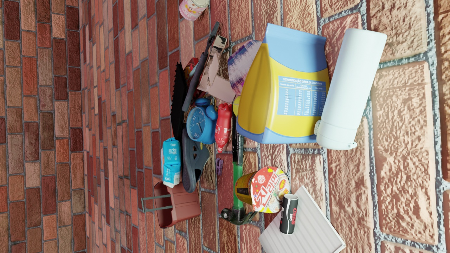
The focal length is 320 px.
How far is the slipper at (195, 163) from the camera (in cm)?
100.8
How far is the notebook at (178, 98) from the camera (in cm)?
106.3
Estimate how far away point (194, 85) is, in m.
1.030
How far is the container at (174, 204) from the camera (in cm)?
102.7
